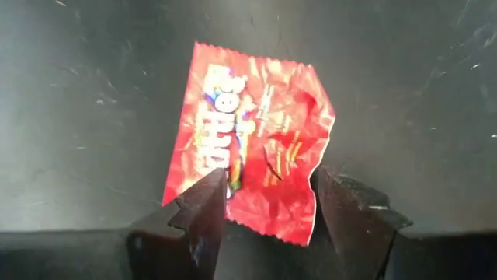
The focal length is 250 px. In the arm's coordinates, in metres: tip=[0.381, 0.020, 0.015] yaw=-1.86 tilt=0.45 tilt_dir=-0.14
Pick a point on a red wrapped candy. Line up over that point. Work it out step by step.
Red wrapped candy: pixel (252, 140)
Spot straight below the gripper: (271, 180)
Gap right in the picture ≈ -0.009 m
Gap up in the picture ≈ 0.018 m
Picture right, in the arm's axes = (cos(yaw), sin(yaw)) = (cos(-1.86), sin(-1.86)) = (-0.285, -0.958)
Picture up, in the arm's axes = (-sin(yaw), cos(yaw)) = (0.958, -0.285)
Move = gap right · picture right + gap up · picture up = -0.009 · (-0.285, -0.958) + 0.018 · (0.958, -0.285) = (0.020, 0.003) m
Target = tip + move = (0.381, 0.020) + (0.020, 0.003) = (0.401, 0.023) m
Distance to move = √(0.020² + 0.003²) = 0.02022 m
Lined up before the move (within 0.02 m)? 0.02022 ≥ 0.02, so no
